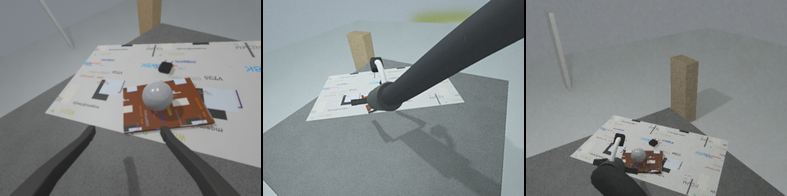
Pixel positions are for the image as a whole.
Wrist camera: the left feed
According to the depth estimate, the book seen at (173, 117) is 20cm from the camera.
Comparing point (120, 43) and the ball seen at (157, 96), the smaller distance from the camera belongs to the ball seen at (157, 96).
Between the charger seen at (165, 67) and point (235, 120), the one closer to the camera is point (235, 120).
